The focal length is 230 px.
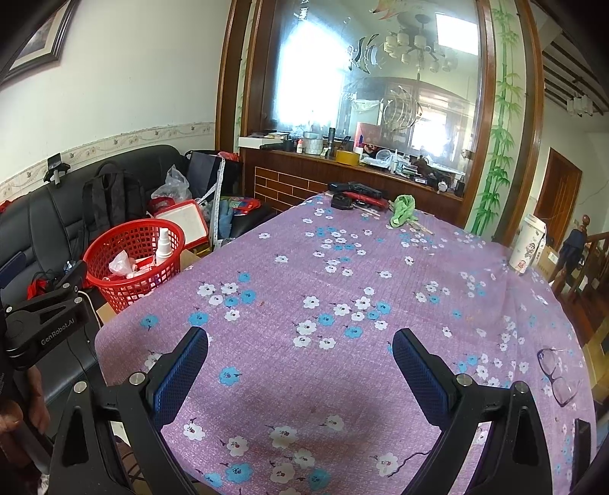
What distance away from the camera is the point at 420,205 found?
869 millimetres

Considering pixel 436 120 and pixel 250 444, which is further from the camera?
pixel 436 120

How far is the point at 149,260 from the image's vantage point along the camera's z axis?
15.99 inches

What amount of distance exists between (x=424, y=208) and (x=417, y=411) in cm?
87.3

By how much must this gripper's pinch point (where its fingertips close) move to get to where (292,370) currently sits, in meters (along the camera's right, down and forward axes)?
(-0.009, 0.081, 0.107)

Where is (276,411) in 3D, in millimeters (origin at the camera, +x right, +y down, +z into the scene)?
(-23, 144, 193)

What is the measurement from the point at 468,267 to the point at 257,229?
20.55 inches

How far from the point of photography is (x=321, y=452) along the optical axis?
0.16 meters

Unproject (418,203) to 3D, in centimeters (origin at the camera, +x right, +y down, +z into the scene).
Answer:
(49.4, -24.9, 86.9)

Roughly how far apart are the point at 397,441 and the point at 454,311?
10.34 inches

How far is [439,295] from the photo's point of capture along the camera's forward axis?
1.215 feet

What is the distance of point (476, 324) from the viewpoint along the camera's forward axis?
1.014ft

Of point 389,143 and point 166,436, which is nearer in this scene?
point 166,436

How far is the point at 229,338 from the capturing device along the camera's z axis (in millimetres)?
262

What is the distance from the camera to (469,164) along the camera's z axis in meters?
0.74

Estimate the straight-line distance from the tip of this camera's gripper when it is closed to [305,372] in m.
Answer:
0.14

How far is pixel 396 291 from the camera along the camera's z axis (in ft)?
1.22

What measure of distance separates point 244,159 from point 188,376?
4.637 feet

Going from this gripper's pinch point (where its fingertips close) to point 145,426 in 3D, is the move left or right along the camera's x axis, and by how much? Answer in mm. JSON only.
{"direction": "left", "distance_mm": 43}

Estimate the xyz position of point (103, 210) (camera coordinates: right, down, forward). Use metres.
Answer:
(-0.786, -0.210, 0.668)

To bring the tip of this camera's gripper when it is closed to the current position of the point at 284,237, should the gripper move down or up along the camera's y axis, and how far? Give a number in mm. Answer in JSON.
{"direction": "up", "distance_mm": 90}

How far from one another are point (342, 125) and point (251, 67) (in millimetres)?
660

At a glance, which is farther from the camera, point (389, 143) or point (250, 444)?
point (389, 143)

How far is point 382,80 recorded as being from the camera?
2.696 feet

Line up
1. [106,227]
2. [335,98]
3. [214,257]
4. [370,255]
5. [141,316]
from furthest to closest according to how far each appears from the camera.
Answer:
1. [335,98]
2. [106,227]
3. [370,255]
4. [214,257]
5. [141,316]

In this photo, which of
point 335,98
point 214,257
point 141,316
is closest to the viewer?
point 141,316

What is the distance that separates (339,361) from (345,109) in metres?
1.20
